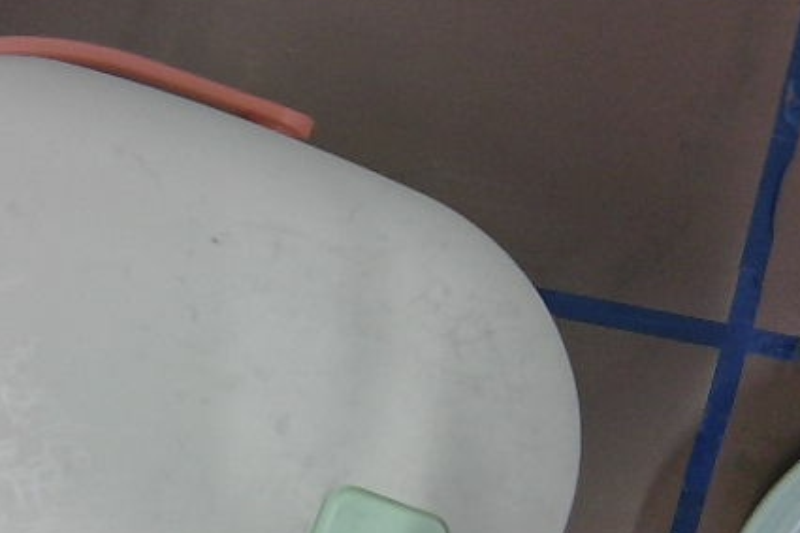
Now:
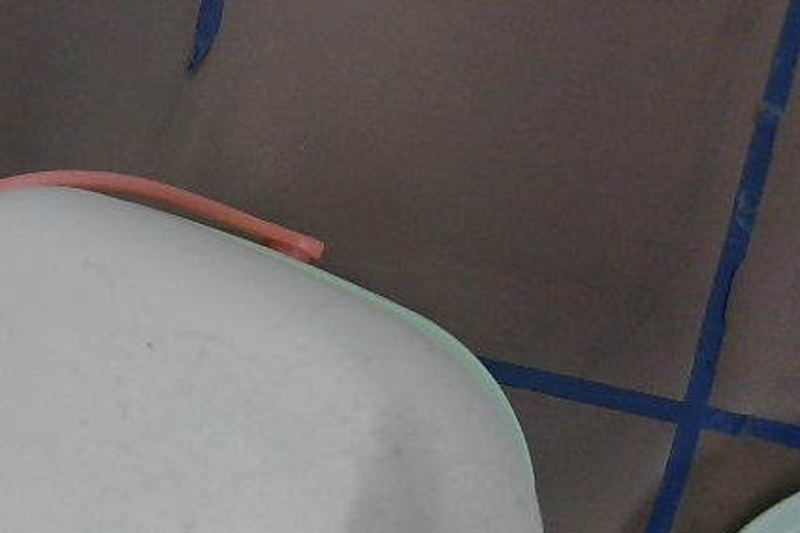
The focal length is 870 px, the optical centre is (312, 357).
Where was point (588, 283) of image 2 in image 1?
[616, 192]
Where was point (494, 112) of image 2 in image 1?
[506, 0]
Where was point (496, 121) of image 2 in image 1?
[508, 11]
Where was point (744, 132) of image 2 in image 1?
[792, 14]
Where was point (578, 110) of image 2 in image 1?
out of view
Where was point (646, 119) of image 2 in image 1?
[680, 2]
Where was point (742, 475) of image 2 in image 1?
[794, 404]
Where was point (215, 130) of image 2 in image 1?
[192, 34]
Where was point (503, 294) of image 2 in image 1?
[521, 208]
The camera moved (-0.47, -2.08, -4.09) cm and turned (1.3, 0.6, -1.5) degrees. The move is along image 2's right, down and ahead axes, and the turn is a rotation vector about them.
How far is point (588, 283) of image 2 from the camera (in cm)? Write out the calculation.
In image 1: (616, 192)
Lens distortion: small
With the camera's turn undone = (616, 192) rotated by (-1.3, -0.6, 1.5) degrees = (609, 221)
Disparity in y = 221 - 283 = -62 px
Pixels from centre = 221 - 357 = -136 px
Depth = (focal length × move down - pixels from centre × move ahead) / disparity = (870 × (-2.08) - (-136) × (-4.09)) / (-62) = (-1809.6 - 556.24) / (-62) = -2365.84 / (-62) = 38.2 cm
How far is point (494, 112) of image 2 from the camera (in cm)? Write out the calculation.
In image 1: (506, 0)
Lens distortion: small
With the camera's turn undone = (506, 0) rotated by (-1.3, -0.6, 1.5) degrees = (504, 29)
Disparity in y = 29 - 112 = -83 px
Pixels from centre = 29 - 357 = -328 px
Depth = (focal length × move down - pixels from centre × move ahead) / disparity = (870 × (-2.08) - (-328) × (-4.09)) / (-83) = (-1809.6 - 1341.52) / (-83) = -3151.12 / (-83) = 38.0 cm
